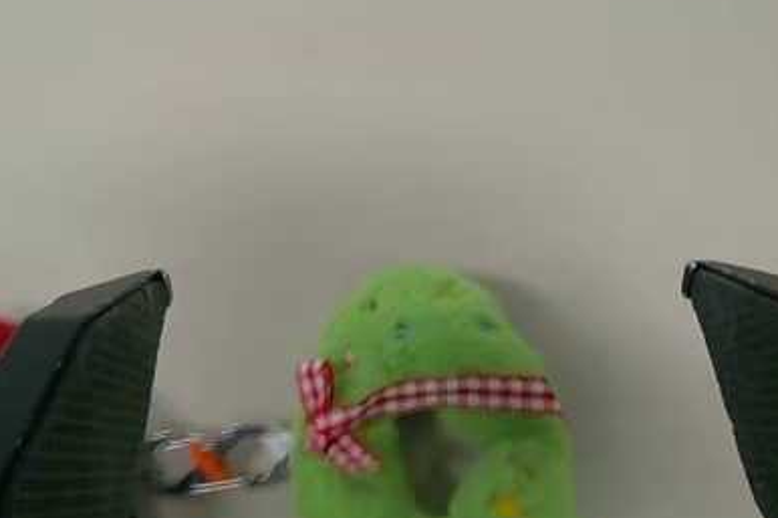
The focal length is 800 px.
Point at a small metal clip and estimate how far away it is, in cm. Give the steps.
Pixel: (267, 436)
Endpoints: (217, 433), (223, 491)
Apparent size = √((223 - 217)² + (491 - 433)²) = 58 px
True size ≈ 1.3 cm
Depth = focal length × true size / apparent size = 800 × 1.3 / 58 = 17.9 cm
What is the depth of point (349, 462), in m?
0.159
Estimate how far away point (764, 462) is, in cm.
8.7
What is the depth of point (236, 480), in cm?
17.9
